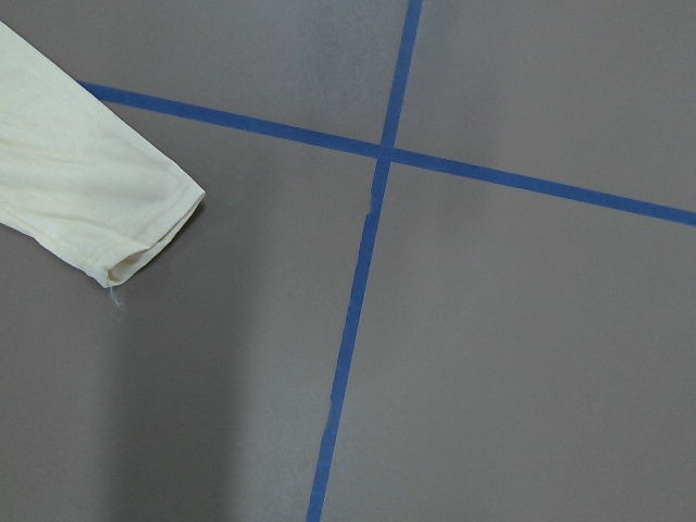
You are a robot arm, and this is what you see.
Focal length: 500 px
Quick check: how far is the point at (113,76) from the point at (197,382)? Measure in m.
0.225m
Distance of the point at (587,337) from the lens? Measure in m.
0.382m
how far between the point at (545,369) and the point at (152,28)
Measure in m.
0.380m
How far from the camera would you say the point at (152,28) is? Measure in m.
0.356m
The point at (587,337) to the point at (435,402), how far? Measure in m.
0.127m
